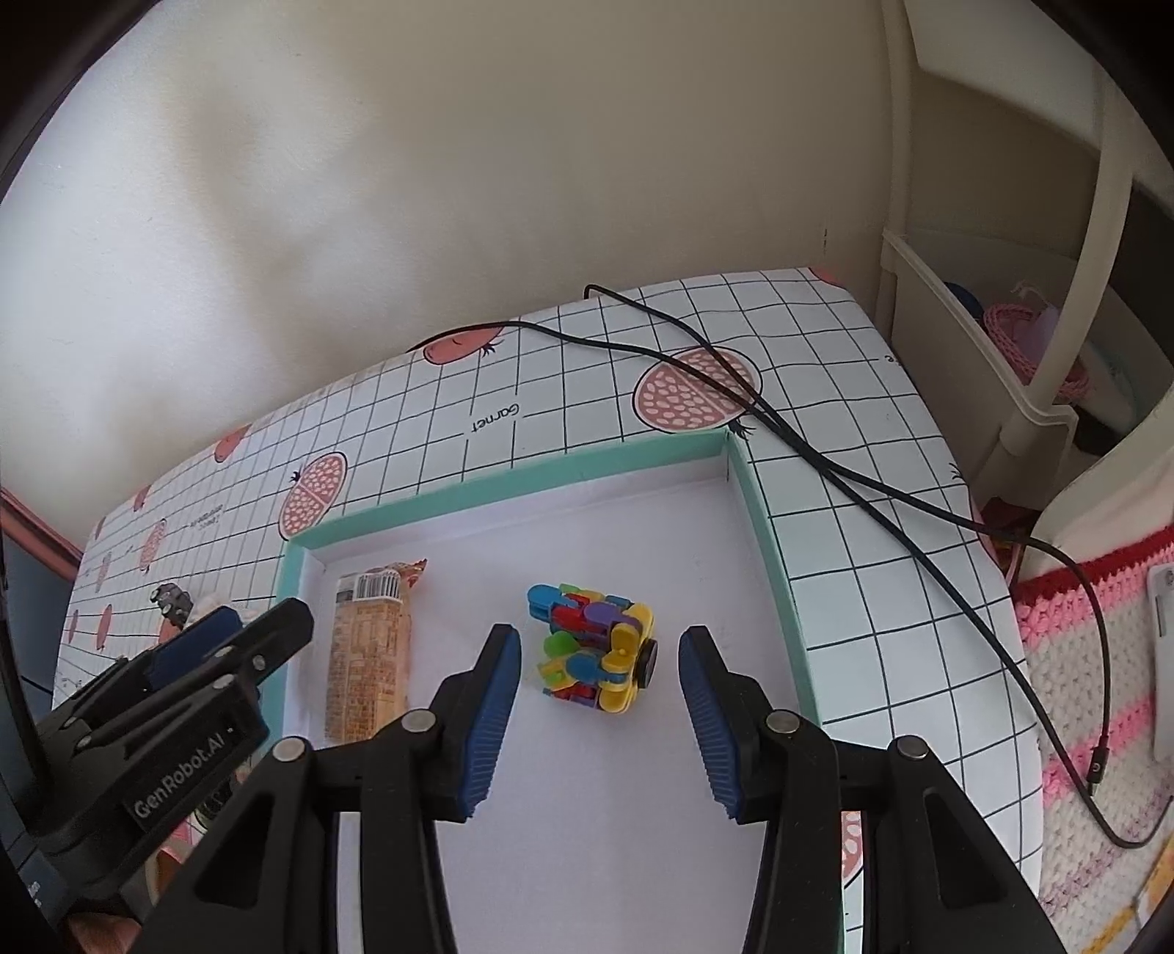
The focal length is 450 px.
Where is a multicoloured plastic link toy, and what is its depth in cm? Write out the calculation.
Pixel: (601, 647)
Edge pixels: (545, 638), (655, 664)
Size in the image = √((655 − 545)² + (664 − 638)²) = 113 px
Real size ≈ 3.8 cm
Distance = focal length × real size ÷ size in the image = 450 × 3.8 ÷ 113 = 15.1 cm
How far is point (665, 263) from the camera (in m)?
0.328
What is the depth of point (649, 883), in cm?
11.8
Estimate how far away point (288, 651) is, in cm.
13.0
